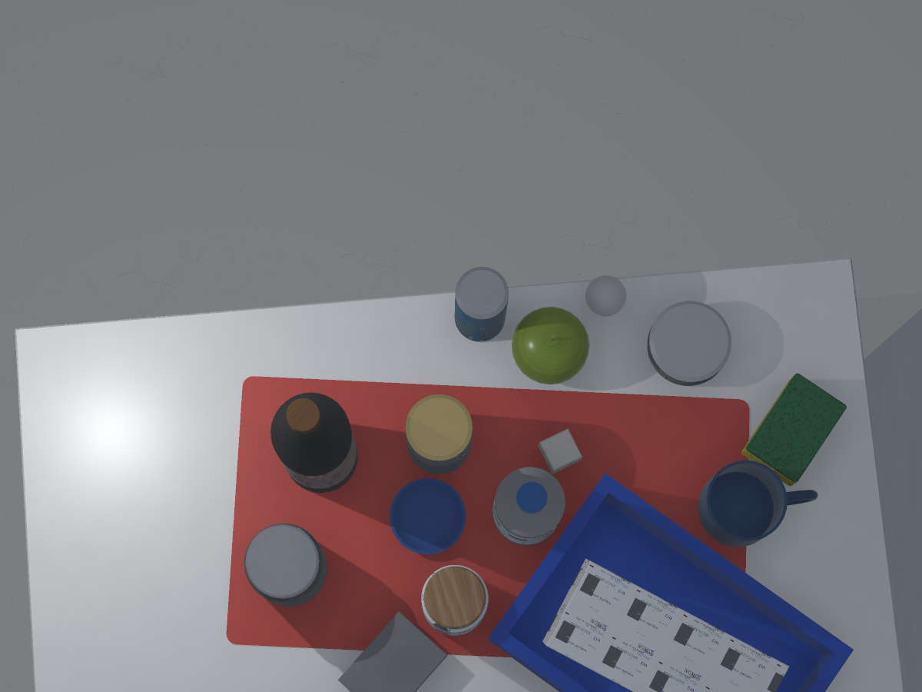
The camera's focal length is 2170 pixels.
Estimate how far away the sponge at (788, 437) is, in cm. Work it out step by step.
True size ~ 9.7 cm
Endpoints: (769, 467), (821, 389)
Apparent size = sqrt((821 - 769)**2 + (467 - 389)**2) = 94 px
Distance = focal length * true size / apparent size = 2170 * 9.7 / 94 = 223.9 cm
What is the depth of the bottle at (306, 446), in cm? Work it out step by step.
True size ~ 7.3 cm
Endpoints: (280, 459), (350, 425)
Apparent size = sqrt((350 - 280)**2 + (459 - 425)**2) = 78 px
Distance = focal length * true size / apparent size = 2170 * 7.3 / 78 = 203.1 cm
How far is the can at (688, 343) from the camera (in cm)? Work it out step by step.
True size ~ 8.8 cm
Endpoints: (667, 379), (711, 306)
Apparent size = sqrt((711 - 667)**2 + (379 - 306)**2) = 85 px
Distance = focal length * true size / apparent size = 2170 * 8.8 / 85 = 224.7 cm
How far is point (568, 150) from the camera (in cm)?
326.5
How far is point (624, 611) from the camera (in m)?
2.109
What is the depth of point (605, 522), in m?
2.230
